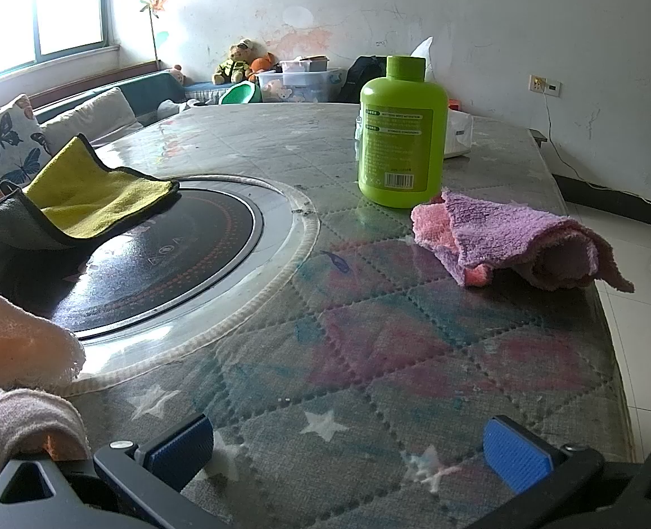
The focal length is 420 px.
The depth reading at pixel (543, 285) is 22 centimetres.
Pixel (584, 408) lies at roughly 15 centimetres from the camera.
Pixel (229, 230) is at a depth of 31 centimetres.
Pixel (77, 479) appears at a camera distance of 7 centimetres.
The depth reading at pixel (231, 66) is 238 centimetres.
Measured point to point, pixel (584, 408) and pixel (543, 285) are 9 centimetres apart.
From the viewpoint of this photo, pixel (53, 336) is 17 centimetres away.
